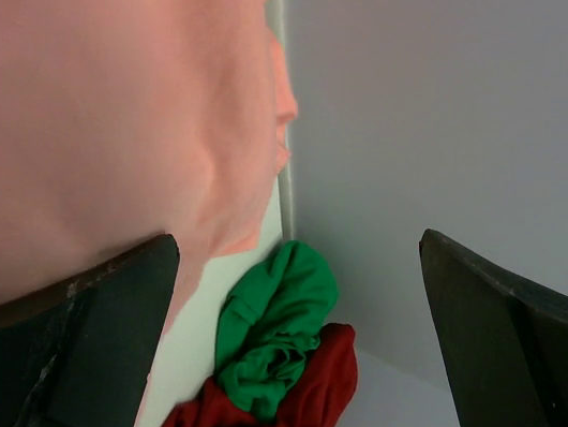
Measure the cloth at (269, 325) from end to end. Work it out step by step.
True size ≈ 15.3 cm
Edge pixels: (230, 397), (312, 249)
Apparent size = √((312 - 230)² + (397 - 249)²) = 169 px
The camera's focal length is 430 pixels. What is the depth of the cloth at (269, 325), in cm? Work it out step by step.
Distance from the camera = focal length × true size / apparent size = 430 × 15.3 / 169 = 38.9 cm
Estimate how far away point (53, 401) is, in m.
0.078
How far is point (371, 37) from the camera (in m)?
0.277
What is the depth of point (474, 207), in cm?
33.8
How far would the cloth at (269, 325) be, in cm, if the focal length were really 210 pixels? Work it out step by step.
Distance from the camera = focal length × true size / apparent size = 210 × 15.3 / 169 = 19.0 cm
